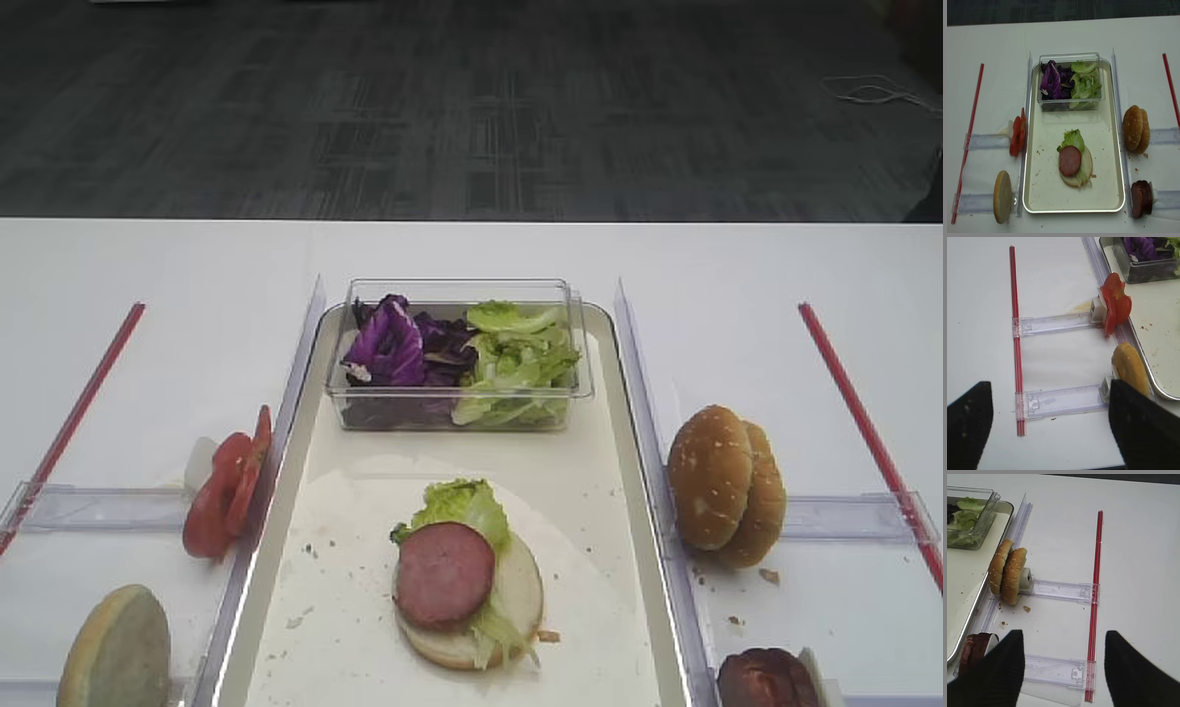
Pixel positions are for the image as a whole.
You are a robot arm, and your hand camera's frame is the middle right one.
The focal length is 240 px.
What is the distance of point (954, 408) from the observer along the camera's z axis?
8.7cm

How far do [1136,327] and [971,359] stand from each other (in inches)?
10.74

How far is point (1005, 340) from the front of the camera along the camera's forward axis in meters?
0.387

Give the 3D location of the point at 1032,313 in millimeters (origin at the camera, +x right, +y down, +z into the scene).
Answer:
(-55, -70, 416)

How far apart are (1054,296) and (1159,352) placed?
0.669 ft

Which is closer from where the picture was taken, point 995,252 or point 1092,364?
point 1092,364

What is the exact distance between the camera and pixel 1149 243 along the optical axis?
1.483 ft

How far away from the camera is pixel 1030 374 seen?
0.357m

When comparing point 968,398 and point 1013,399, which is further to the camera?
point 1013,399

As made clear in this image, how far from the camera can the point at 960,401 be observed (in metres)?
0.092

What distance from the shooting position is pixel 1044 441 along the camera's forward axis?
311mm

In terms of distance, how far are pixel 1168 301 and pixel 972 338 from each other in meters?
0.344

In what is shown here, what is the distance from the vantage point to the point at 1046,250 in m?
0.506

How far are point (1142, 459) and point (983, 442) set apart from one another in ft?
0.216

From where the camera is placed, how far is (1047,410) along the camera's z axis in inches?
13.02

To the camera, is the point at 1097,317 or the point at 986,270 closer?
the point at 1097,317

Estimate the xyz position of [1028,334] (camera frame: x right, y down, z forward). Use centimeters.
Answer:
(-5.9, -3.2, 39.4)

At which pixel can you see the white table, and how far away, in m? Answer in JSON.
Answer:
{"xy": [951, 310], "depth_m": 0.420}
